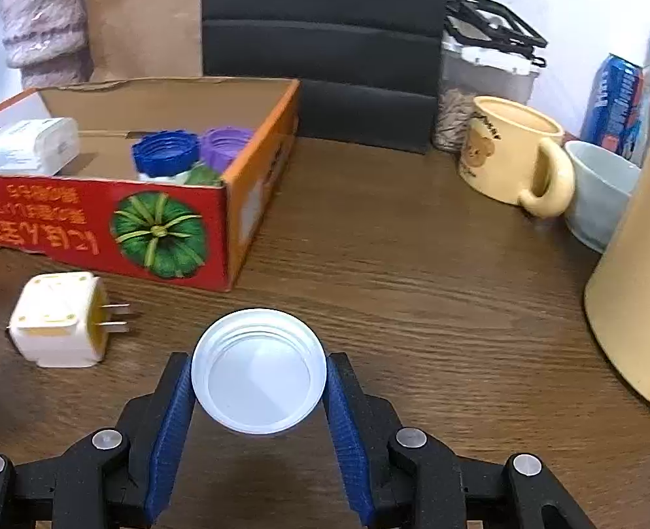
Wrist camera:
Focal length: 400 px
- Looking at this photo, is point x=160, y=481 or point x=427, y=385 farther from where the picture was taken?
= point x=427, y=385
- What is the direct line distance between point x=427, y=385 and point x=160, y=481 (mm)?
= 149
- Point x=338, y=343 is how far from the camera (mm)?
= 206
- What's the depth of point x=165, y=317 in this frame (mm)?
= 205
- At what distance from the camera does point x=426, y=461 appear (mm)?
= 71
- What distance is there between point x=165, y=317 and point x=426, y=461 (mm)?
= 172
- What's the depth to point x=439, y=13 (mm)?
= 322
